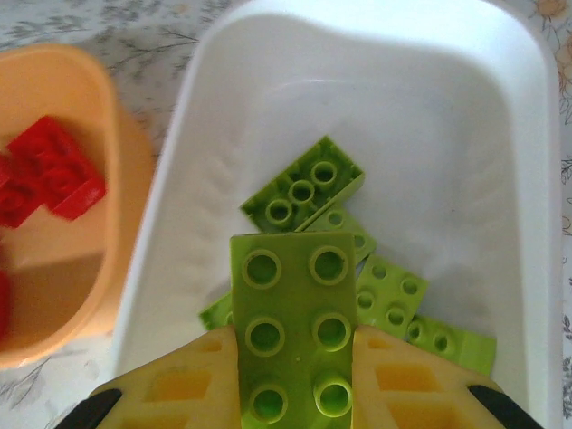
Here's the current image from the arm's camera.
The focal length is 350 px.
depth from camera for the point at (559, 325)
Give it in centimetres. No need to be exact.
About 12 centimetres

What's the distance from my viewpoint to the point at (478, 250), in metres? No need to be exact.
About 0.18 metres

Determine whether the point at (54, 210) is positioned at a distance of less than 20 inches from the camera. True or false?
True

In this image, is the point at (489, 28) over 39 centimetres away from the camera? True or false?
False

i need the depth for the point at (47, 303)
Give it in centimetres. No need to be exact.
About 22 centimetres

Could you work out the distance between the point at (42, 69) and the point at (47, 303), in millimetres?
About 138 millimetres

